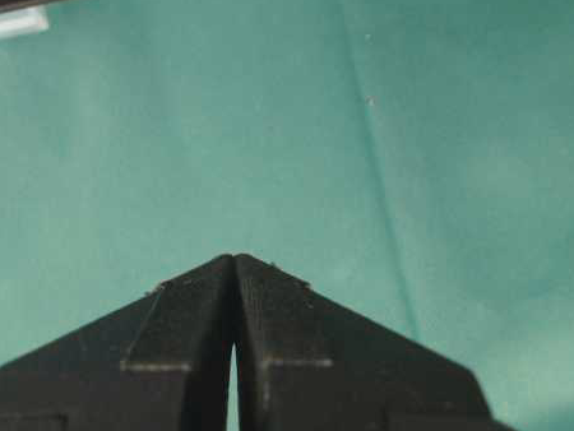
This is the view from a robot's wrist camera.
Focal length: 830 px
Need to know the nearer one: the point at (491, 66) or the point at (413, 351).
the point at (413, 351)
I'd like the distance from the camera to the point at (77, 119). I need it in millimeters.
about 356 millimeters
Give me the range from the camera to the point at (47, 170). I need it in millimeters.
about 357 millimeters
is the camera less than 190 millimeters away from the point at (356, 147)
no
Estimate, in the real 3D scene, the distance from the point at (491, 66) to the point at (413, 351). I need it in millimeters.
about 299 millimeters
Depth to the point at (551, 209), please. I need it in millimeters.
about 383 millimeters
